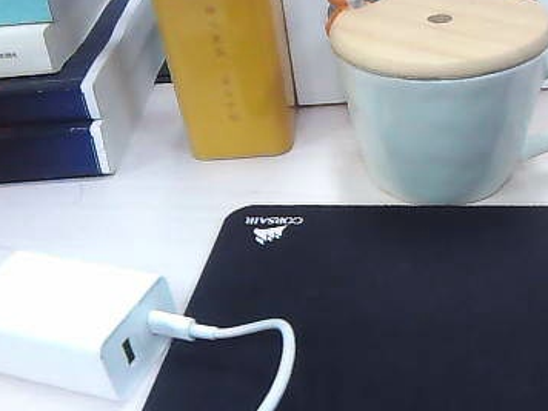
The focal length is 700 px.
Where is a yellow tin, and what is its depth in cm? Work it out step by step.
Position in the image: (214, 26)
Endpoints: (161, 31), (278, 15)
Span in the image = √((278 - 161)² + (31 - 15)²) = 118 px
Real span ≈ 6.1 cm
Depth = focal length × real span / span in the image = 700 × 6.1 / 118 = 36.2 cm
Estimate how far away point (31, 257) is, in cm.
29.5
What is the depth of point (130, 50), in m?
0.456
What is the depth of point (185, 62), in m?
0.370
